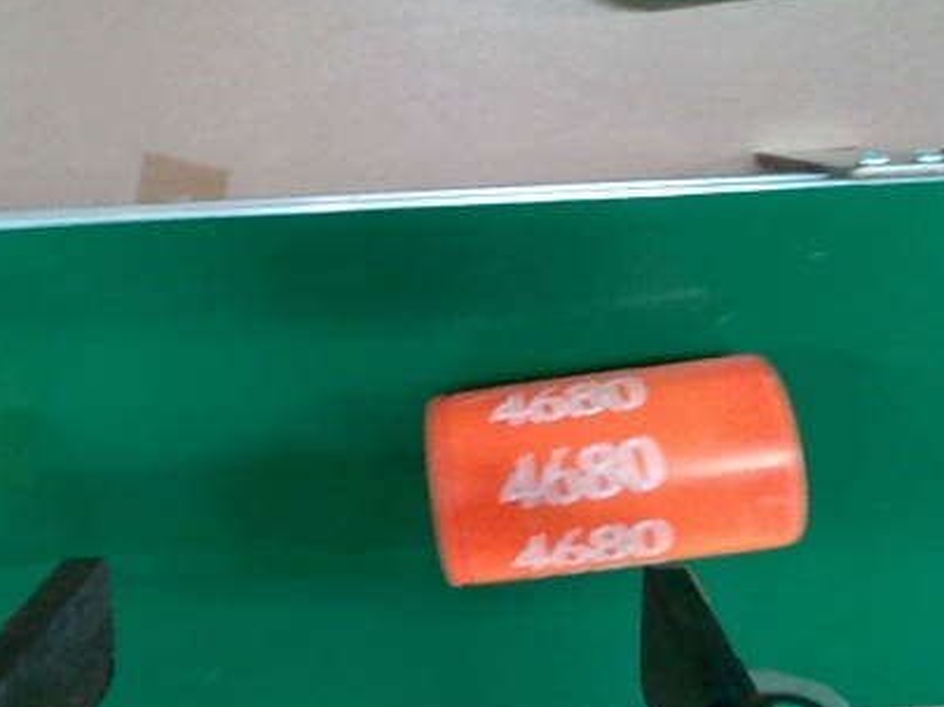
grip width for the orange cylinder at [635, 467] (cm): 4.5
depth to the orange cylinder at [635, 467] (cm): 20.5
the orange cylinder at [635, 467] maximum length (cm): 8.4
